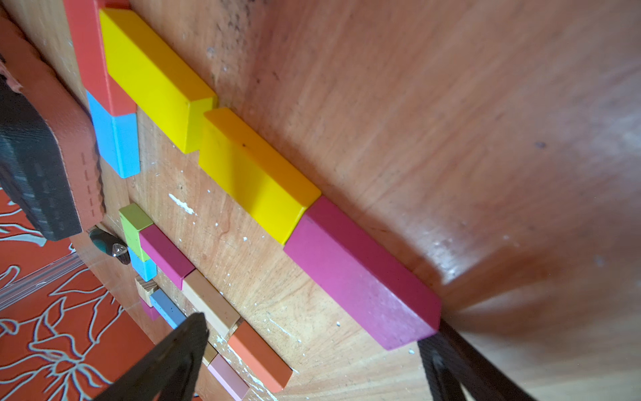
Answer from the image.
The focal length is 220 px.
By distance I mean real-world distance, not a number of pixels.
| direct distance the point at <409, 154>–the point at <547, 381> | 9.3 cm |
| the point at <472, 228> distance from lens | 7.4 cm |
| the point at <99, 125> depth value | 14.9 cm |
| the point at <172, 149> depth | 14.4 cm |
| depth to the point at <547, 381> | 8.5 cm |
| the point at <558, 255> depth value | 6.6 cm |
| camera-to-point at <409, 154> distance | 7.4 cm |
